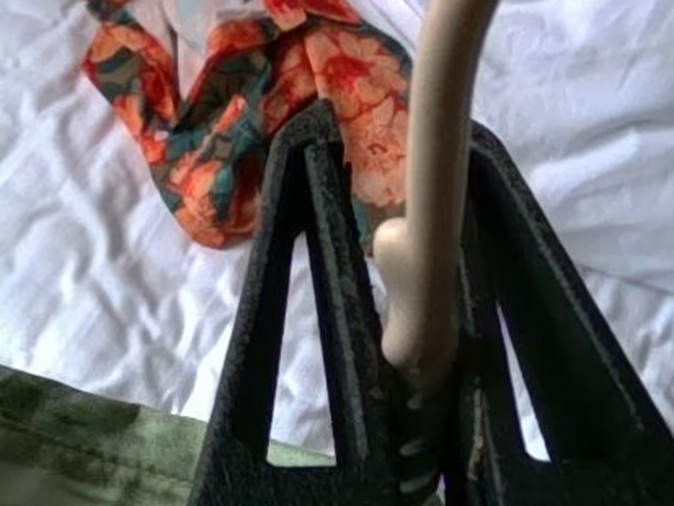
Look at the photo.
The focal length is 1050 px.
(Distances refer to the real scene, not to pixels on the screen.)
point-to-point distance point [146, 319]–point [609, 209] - 374 mm
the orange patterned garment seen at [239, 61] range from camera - 850 mm
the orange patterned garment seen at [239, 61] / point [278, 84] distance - 38 mm
